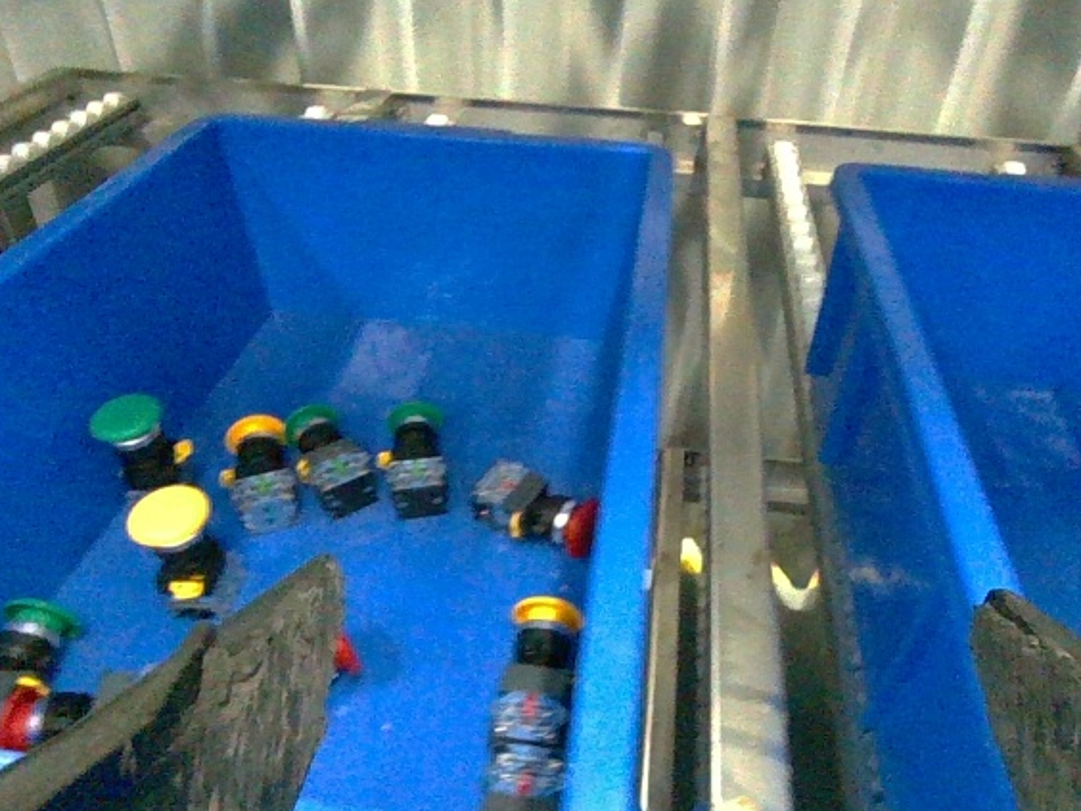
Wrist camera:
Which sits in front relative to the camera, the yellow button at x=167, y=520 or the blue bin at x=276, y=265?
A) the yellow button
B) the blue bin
A
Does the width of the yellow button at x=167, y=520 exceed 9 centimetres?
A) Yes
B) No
B
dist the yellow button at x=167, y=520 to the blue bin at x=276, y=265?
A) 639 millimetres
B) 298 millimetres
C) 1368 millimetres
B
